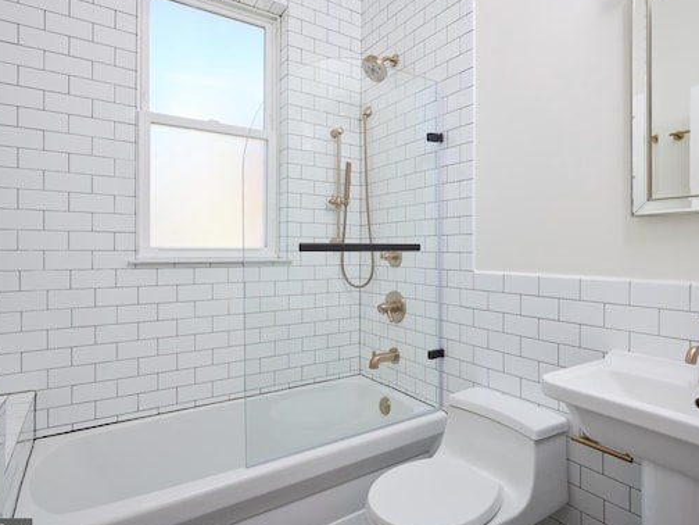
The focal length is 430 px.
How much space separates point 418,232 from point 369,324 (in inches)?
20.9

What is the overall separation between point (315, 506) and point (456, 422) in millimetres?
639

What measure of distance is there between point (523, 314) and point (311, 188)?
1.11 meters

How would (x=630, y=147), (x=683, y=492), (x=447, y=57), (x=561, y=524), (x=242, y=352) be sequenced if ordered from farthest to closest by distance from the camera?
(x=242, y=352) > (x=447, y=57) > (x=561, y=524) > (x=630, y=147) > (x=683, y=492)

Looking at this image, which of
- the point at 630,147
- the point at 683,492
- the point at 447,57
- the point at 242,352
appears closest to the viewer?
the point at 683,492

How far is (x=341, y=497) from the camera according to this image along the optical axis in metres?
1.75

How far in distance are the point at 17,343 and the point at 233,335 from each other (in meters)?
0.91

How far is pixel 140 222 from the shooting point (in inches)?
86.3

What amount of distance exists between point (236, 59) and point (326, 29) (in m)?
0.59

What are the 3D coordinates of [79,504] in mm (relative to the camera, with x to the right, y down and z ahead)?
(-1071, 966, 1825)

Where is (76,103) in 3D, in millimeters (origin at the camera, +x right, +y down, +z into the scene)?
(-1233, -726, 2037)

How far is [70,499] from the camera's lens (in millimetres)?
1816

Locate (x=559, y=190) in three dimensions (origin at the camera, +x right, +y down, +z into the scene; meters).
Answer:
(0.81, -0.27, 1.58)

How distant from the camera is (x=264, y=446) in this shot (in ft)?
5.64

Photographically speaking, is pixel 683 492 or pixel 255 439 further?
pixel 255 439

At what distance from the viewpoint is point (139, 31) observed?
7.44 feet

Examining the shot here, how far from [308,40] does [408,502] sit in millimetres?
2470

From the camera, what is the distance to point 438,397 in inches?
84.4

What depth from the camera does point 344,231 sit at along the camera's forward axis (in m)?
2.10

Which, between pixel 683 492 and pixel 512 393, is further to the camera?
pixel 512 393

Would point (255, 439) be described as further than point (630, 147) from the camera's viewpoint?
Yes

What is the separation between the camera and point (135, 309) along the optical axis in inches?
85.6

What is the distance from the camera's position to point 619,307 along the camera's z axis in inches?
55.0
